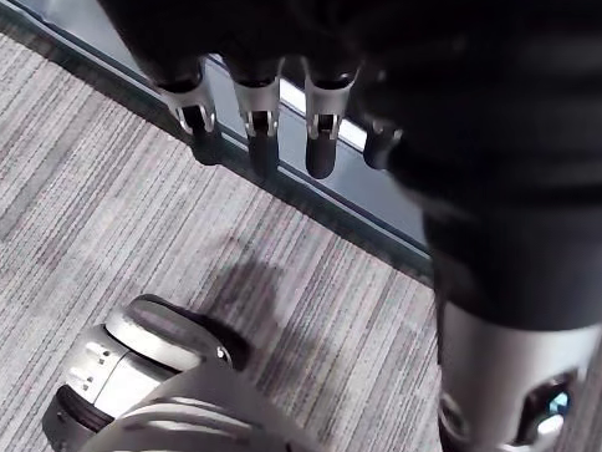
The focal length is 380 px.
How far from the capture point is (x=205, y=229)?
0.573 m

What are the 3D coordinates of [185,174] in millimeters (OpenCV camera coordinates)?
(-175, -76, 586)

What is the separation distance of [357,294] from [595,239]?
54.1cm

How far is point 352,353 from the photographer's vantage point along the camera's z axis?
0.568 meters

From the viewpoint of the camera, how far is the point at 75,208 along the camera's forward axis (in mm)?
548

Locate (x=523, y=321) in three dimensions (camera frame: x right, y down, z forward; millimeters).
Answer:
(43, 19, 72)

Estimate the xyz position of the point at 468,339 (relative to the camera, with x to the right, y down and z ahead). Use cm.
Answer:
(3.7, 2.5, 8.1)

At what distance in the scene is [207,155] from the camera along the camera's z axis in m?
0.173

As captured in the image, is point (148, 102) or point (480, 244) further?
point (148, 102)

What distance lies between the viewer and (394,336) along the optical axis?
1.917ft

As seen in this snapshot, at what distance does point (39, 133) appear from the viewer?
56.1cm

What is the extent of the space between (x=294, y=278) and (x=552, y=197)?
1.735 feet

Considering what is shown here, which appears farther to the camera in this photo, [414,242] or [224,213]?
[224,213]

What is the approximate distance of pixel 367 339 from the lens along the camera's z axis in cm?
57.7

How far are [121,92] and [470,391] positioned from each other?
643 millimetres

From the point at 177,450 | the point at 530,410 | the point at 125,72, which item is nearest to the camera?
the point at 530,410

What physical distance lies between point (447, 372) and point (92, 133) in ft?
2.022

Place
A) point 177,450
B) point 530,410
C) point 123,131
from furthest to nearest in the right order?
point 123,131 → point 177,450 → point 530,410

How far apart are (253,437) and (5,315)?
52.2cm

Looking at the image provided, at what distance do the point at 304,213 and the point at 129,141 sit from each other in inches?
11.11

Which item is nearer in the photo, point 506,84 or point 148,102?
point 506,84

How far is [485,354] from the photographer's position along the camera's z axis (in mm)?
79

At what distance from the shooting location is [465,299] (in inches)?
3.02
